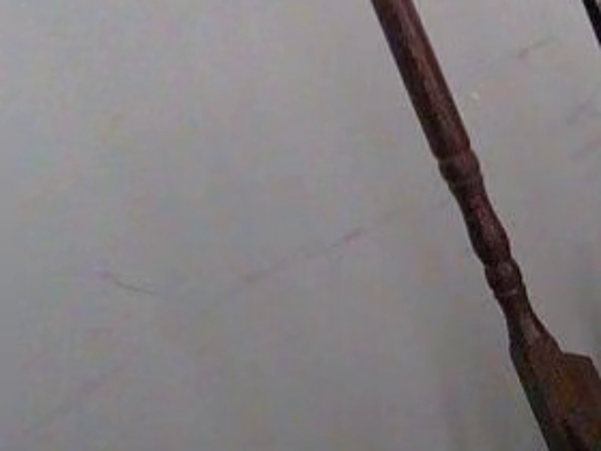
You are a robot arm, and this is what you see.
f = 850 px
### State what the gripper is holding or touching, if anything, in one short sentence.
No gripper can be clearly seen in the photo, so it isn't possible to tell whether it's holding or touching anything.

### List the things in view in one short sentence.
A dark brown turned wooden post, a pale grey surface with faint marks, and a bit of something dark in the top right corner are in view.

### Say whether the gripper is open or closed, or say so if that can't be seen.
Can't tell; no gripper clearly visible

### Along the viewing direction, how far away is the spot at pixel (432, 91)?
21.6 centimeters.

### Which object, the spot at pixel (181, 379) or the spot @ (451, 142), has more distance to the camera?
The spot at pixel (181, 379).

